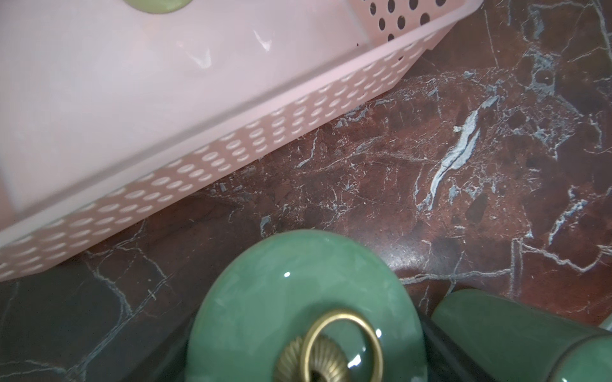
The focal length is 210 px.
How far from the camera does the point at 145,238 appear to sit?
0.17 meters

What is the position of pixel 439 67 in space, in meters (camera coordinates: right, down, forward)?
(0.129, -0.111, 0.206)

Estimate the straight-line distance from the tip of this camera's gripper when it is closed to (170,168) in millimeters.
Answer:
94

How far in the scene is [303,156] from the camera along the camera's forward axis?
183mm

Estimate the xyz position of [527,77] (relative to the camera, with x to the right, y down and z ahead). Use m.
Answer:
(0.221, -0.105, 0.213)

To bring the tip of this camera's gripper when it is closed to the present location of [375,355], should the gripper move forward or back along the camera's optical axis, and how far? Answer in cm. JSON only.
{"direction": "back", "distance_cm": 3.3}

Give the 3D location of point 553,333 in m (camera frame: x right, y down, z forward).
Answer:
(0.126, 0.068, 0.108)

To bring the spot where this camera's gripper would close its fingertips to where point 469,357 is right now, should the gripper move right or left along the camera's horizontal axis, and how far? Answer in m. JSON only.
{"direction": "right", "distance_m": 0.049}

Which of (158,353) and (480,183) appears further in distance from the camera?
(480,183)

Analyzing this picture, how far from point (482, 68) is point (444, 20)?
0.463ft

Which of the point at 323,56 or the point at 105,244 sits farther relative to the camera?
the point at 323,56

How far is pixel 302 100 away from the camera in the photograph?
0.342 feet

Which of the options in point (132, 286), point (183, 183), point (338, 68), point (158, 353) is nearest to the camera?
point (158, 353)

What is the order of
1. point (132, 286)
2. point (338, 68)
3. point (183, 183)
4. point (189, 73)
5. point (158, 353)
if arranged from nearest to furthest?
point (158, 353) < point (338, 68) < point (183, 183) < point (132, 286) < point (189, 73)

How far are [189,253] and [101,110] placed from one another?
0.13 metres

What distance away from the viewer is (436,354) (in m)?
0.07

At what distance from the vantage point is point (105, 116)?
0.17 metres

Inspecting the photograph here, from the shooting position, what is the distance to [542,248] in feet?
0.62

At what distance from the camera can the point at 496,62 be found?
0.21m

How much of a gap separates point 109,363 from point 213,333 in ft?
0.53

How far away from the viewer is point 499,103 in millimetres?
206

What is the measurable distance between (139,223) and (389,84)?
0.737 feet

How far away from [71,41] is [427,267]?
344 millimetres

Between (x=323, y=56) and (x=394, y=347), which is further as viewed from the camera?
(x=323, y=56)

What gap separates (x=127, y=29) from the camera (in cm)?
18.3

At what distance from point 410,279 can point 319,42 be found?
21.0 centimetres

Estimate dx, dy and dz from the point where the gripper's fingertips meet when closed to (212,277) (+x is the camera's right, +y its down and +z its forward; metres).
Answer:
(-0.072, 0.013, 0.070)
